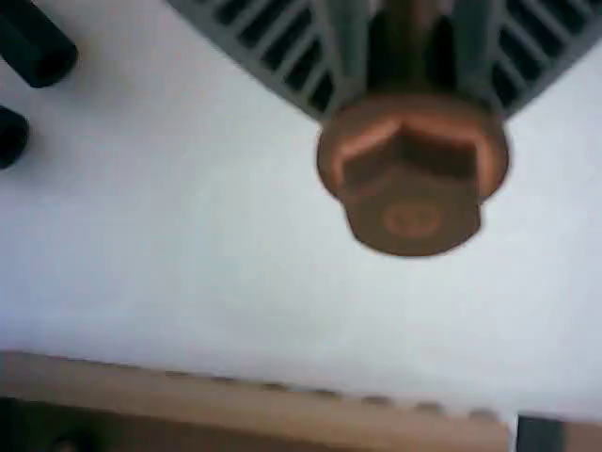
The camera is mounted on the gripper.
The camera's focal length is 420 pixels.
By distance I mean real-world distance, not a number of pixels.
Calculate the distance from the spot at pixel x=133, y=347 to the spot at pixel x=290, y=342. A rough figure will do. Reply in plain English.
Answer: A straight line from the spot at pixel x=133, y=347 to the spot at pixel x=290, y=342 would be 0.10 m long.
Give the depth of the spot at pixel x=133, y=347 relative to the camera. A rough figure will do. Reply in plain English.
Answer: From the viewpoint of this photo, the spot at pixel x=133, y=347 is 0.27 m away.
What depth does the camera see the spot at pixel x=136, y=334 at? A rough figure will do. Reply in plain English.
Answer: The distance between the lens and the spot at pixel x=136, y=334 is 0.27 m.
